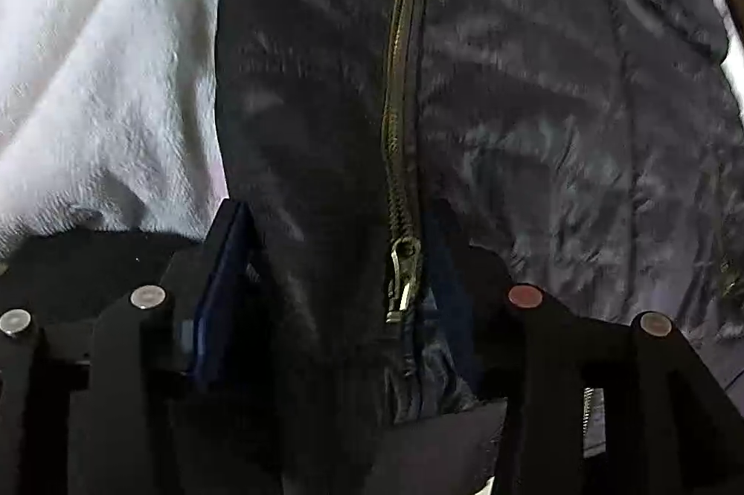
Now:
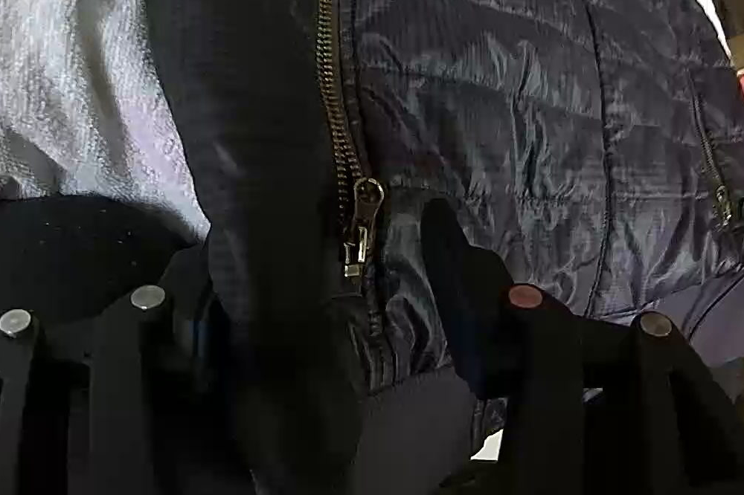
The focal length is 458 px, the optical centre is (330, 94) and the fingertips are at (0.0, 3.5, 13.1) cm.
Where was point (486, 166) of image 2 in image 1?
[529, 231]
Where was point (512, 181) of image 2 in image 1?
[548, 245]
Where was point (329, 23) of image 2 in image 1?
[395, 95]
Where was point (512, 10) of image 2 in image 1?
[559, 86]
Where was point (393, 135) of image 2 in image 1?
[445, 200]
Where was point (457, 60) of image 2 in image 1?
[509, 133]
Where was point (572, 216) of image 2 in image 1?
[597, 279]
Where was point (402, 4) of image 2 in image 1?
[461, 80]
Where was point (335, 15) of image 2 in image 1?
[401, 88]
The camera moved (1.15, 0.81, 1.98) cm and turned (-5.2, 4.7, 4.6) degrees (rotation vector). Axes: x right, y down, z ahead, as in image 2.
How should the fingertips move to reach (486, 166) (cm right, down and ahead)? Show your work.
Same point in image 1: (529, 231)
Lens distortion: too large to triangulate
Estimated depth: about 17.1 cm
Right of the camera: about 6.1 cm
Down from the camera: about 2.8 cm
Offset = (right, down, depth) - fingertips = (6.1, 2.8, 17.1) - (0.0, 3.5, 13.1) = (6.1, -0.7, 4.0) cm
Between the fingers? no
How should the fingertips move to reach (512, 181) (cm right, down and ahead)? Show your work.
Same point in image 1: (548, 245)
Lens distortion: too large to triangulate
Estimated depth: about 17.6 cm
Right of the camera: about 7.5 cm
Down from the camera: about 3.6 cm
Offset = (right, down, depth) - fingertips = (7.5, 3.6, 17.6) - (0.0, 3.5, 13.1) = (7.5, 0.1, 4.5) cm
Between the fingers? no
